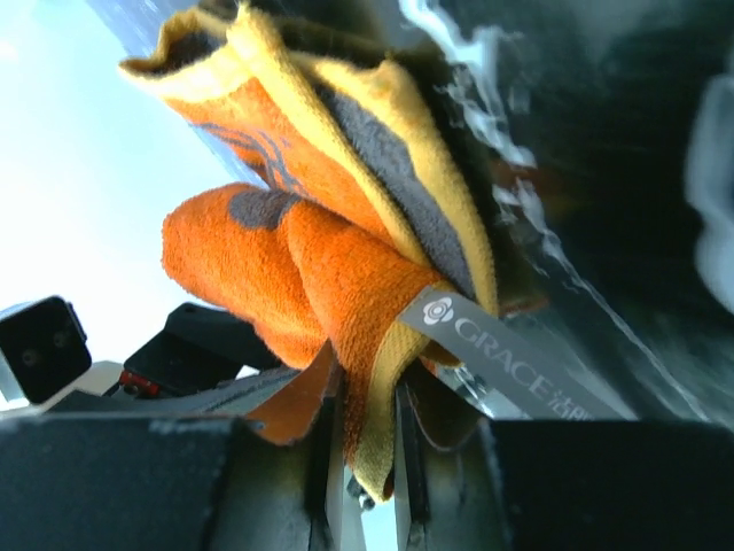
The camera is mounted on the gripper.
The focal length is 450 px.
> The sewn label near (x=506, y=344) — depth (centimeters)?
It's about 10.5 centimeters away.
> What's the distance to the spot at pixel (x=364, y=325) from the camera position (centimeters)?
It's about 11.2 centimeters away.
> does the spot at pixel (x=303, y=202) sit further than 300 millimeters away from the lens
No
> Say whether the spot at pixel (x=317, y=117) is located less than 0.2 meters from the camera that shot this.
Yes
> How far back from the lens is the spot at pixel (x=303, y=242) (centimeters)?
13.8 centimeters, roughly.
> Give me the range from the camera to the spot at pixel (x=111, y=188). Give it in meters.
It's about 0.624 meters away.
